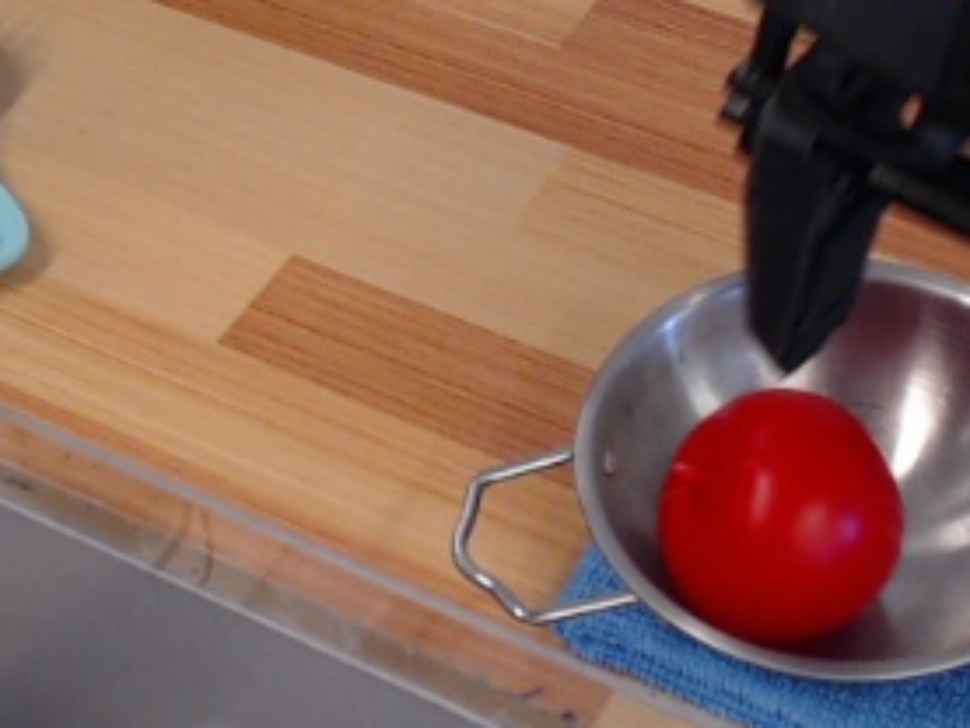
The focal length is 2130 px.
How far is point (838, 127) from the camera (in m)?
0.341
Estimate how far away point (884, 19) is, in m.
0.334
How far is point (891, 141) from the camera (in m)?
0.340
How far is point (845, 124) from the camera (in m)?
0.342
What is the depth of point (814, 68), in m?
0.340
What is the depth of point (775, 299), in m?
0.358
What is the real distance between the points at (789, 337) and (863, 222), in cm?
2.4
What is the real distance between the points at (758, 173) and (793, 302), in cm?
2.5
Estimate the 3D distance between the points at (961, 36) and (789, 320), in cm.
6.6
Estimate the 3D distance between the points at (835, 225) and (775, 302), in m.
0.017
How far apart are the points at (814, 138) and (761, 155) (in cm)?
1.1
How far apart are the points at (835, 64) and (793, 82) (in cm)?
0.7
